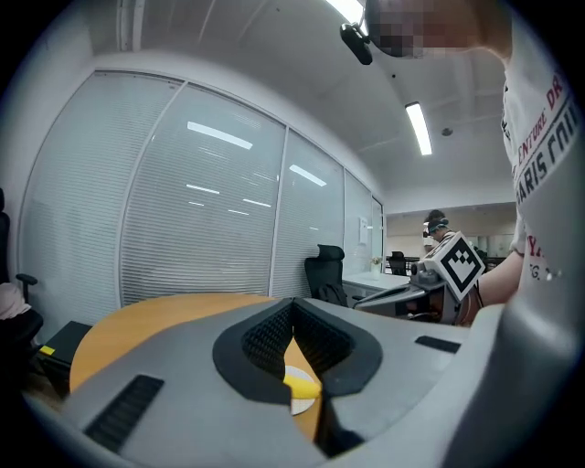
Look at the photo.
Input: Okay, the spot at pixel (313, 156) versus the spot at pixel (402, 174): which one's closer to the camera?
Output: The spot at pixel (313, 156).
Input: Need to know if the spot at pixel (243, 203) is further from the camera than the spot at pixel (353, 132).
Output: No.
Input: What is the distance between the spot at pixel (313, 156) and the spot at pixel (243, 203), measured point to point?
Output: Roughly 103 centimeters.
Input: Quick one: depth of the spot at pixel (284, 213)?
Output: Roughly 120 centimeters.
